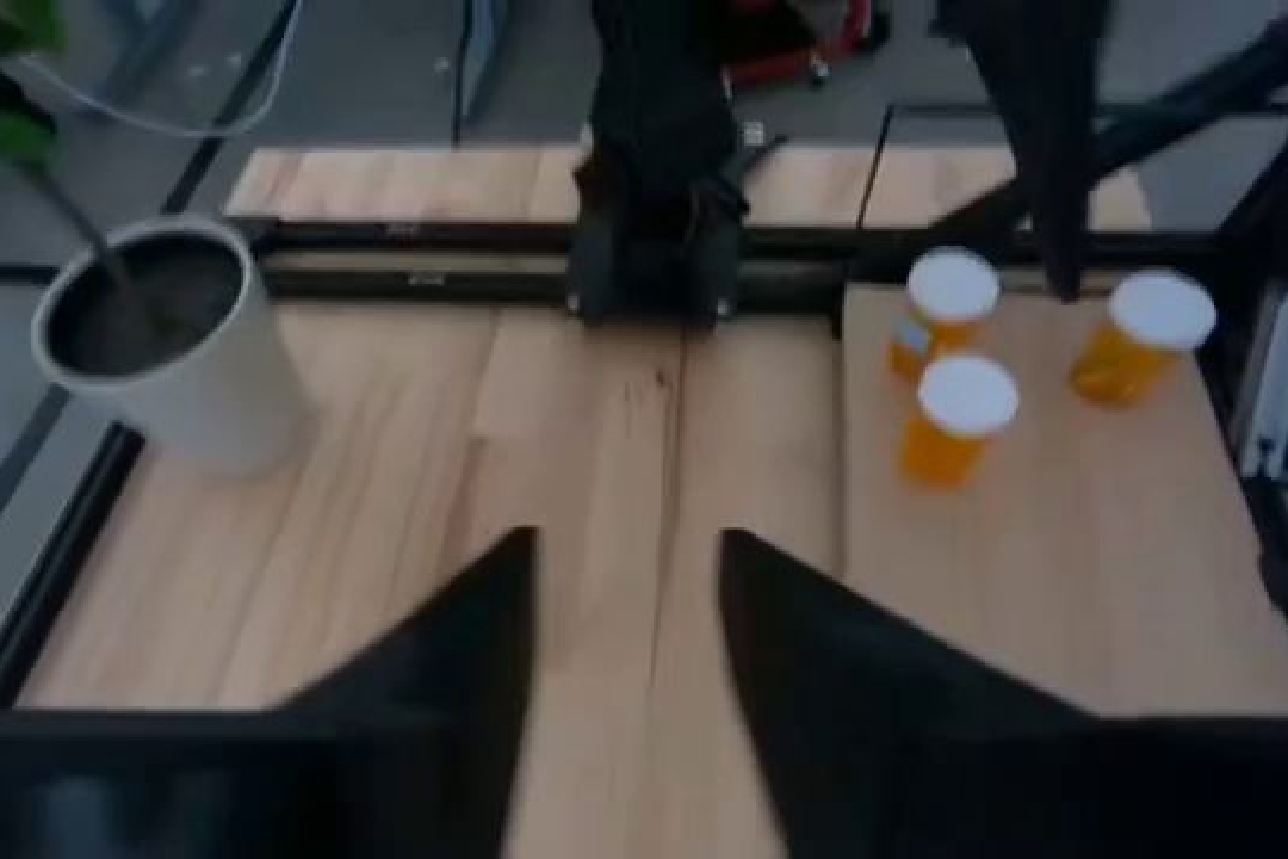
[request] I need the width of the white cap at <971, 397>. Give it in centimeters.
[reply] 4.6 cm.
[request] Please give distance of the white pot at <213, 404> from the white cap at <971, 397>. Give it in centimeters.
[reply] 42.5 cm.
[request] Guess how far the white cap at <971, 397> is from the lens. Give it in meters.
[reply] 0.383 m.
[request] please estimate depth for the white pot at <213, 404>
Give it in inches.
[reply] 18.4 in.
